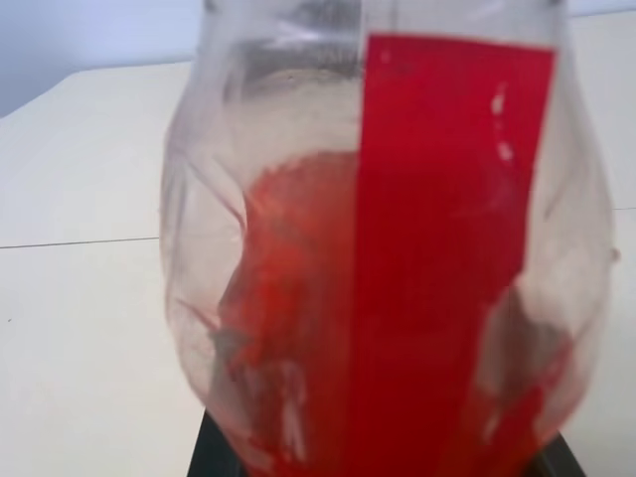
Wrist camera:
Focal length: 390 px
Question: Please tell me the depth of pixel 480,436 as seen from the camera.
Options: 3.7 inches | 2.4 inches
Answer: 3.7 inches

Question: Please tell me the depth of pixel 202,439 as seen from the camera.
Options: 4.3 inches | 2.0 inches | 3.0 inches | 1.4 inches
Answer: 3.0 inches

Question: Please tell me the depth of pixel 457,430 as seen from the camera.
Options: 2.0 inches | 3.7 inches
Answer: 3.7 inches

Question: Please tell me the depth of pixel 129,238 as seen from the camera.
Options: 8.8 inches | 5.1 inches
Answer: 8.8 inches

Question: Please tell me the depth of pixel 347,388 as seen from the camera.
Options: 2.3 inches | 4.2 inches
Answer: 4.2 inches

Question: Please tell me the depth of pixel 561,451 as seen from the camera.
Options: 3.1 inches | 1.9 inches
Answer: 3.1 inches

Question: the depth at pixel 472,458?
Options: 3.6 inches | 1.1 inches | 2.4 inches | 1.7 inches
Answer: 3.6 inches

